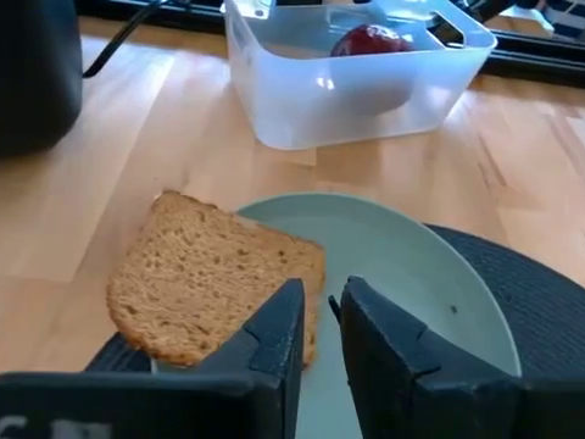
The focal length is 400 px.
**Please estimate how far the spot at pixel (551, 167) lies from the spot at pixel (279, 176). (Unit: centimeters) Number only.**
24.5

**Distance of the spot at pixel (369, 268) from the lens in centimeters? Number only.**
24.9

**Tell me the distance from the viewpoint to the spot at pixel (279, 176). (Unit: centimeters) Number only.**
29.8

